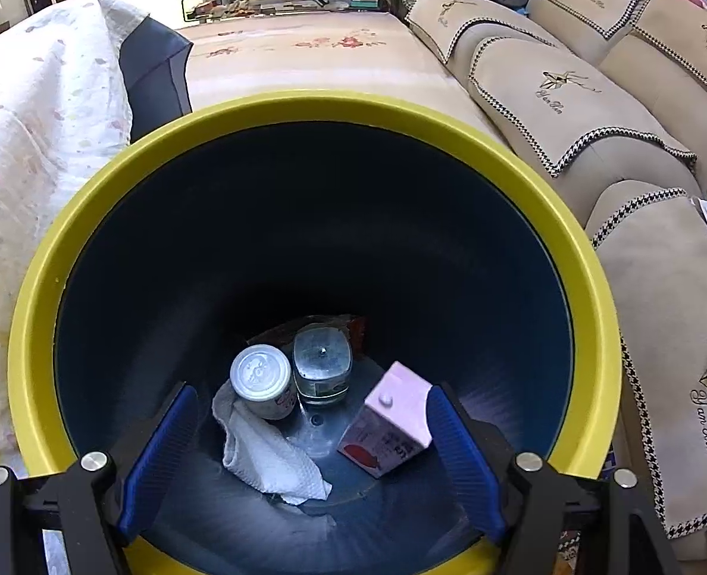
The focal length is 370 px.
Give me the range from the camera to the yellow-rimmed bin located at <34, 322>. Answer "unknown" if you can't see it. -> 3.8 inches
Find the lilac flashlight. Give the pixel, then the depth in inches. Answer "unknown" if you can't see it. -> unknown
How far does the surface at <272, 134> lie from the point of view of this shot? -> 7.2 inches
Find the depth of the surface at <74, 112>. -> 7.2 inches
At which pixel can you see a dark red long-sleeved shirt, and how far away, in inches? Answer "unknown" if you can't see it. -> unknown
